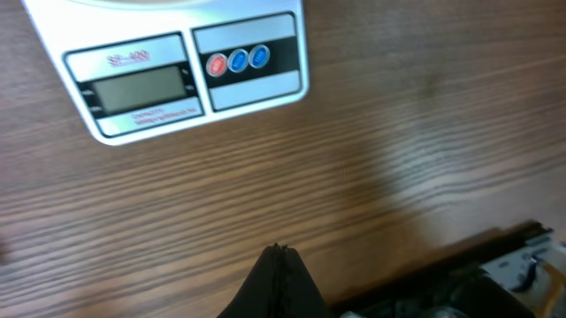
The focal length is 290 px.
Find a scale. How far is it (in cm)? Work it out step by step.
Location: (191, 79)
Edge pixels: (58, 72), (309, 72)
Size in the image = 309 − 58 = 251 px
True size ≈ 15.6 cm
Depth = focal length × true size / size in the image = 290 × 15.6 / 251 = 18.0 cm
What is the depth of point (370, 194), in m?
0.290
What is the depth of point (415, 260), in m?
0.348
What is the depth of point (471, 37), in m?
0.256
